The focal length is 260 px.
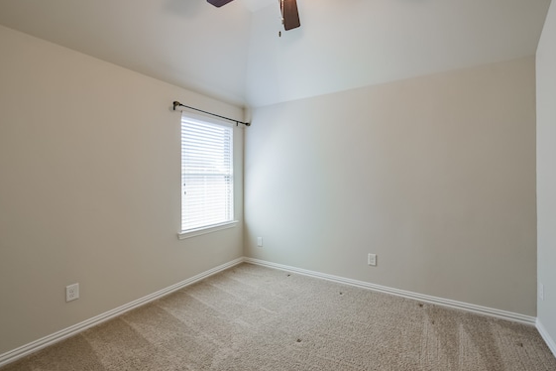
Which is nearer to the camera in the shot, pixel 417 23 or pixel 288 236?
pixel 417 23

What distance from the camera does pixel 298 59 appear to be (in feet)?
9.04

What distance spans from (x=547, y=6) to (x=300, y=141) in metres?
2.30

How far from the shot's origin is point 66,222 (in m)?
2.09

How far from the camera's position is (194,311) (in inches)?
95.5

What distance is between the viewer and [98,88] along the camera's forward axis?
2.22 metres

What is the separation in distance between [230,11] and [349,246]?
264cm

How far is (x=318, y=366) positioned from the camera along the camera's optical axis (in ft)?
5.62

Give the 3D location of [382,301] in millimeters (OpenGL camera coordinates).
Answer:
(1024, -1128, -2554)

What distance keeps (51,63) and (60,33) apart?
23 centimetres

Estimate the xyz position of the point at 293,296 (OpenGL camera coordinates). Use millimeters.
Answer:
(168, -1126, -2703)

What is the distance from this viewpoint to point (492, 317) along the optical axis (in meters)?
2.19

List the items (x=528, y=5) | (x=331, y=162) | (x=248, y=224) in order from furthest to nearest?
(x=248, y=224)
(x=331, y=162)
(x=528, y=5)

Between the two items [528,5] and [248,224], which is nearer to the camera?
[528,5]

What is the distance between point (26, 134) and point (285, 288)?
255 cm

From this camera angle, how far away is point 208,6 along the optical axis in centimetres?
219

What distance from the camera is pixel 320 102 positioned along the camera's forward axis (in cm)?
304

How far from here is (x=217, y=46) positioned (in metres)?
2.63

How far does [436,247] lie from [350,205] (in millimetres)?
910

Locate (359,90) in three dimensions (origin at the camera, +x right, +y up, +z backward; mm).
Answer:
(890, 1034, -2795)

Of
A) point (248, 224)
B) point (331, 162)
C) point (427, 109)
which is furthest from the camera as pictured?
point (248, 224)

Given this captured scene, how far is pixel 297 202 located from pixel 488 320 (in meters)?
2.09

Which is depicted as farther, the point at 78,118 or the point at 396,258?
the point at 396,258
